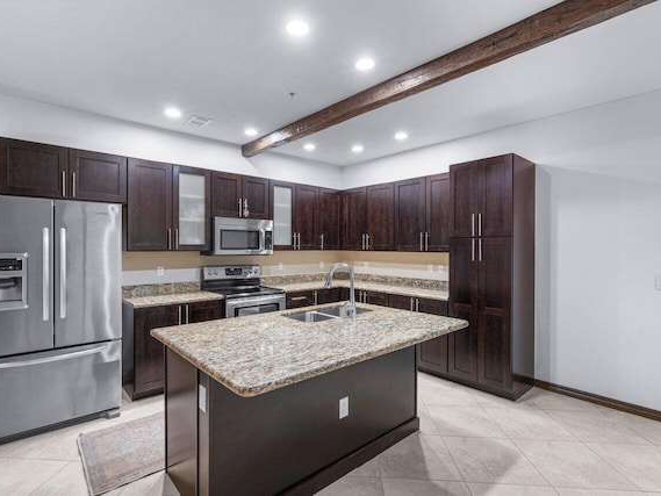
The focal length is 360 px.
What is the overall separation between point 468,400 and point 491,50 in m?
3.00

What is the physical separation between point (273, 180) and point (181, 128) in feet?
4.30

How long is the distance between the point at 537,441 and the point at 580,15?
2.83 meters

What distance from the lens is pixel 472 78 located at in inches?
114

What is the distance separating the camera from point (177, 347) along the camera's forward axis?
1918 millimetres

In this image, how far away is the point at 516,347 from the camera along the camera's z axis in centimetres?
355

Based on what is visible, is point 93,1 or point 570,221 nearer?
point 93,1

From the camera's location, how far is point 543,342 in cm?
385

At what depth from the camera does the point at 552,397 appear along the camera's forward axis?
3624 millimetres

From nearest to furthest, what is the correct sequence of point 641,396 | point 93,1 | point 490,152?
point 93,1 < point 641,396 < point 490,152

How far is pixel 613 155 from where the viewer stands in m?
3.43

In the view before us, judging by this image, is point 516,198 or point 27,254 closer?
point 27,254

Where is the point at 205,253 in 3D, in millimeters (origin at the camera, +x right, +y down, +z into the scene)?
(-1550, 71, 4406)

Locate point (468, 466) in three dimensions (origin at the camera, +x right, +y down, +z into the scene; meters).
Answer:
(0.93, 1.47, 2.47)

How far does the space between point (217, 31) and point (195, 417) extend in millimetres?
2264

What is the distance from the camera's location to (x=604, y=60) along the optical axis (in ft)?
8.73

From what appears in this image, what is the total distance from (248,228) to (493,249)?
2.78 metres

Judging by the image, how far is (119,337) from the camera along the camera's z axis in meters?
3.14

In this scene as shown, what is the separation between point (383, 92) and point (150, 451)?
127 inches

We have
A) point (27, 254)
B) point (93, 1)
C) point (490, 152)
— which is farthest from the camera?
point (490, 152)

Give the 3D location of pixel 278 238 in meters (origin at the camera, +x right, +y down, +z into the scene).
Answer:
(-0.73, -0.13, 4.95)

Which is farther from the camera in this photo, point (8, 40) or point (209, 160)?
point (209, 160)

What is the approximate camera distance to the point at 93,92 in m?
3.05
